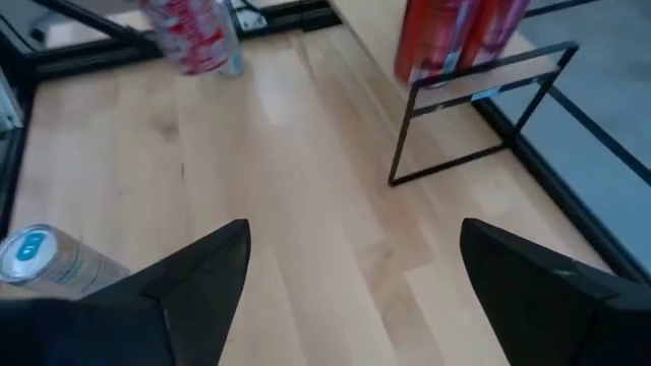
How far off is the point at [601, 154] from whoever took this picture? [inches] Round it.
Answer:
61 inches
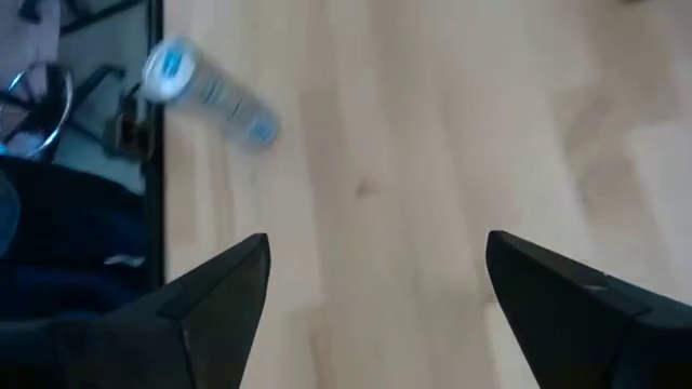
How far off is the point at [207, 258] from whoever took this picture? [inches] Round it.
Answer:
15 inches
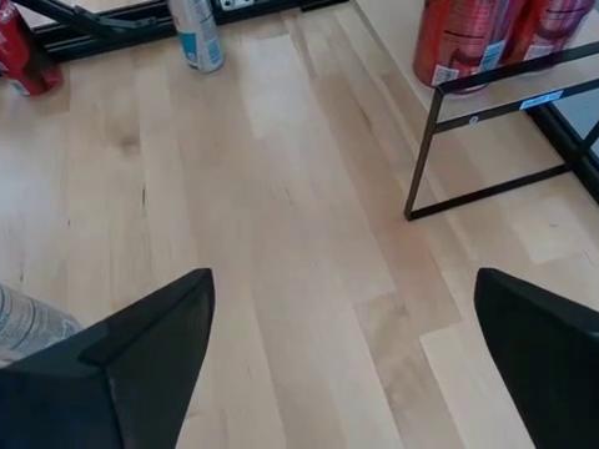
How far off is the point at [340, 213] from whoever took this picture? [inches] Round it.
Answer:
18 inches
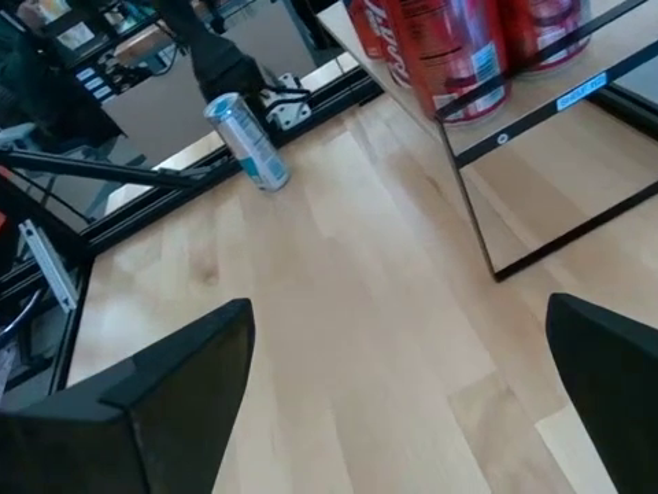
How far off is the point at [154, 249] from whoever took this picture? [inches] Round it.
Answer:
28 inches
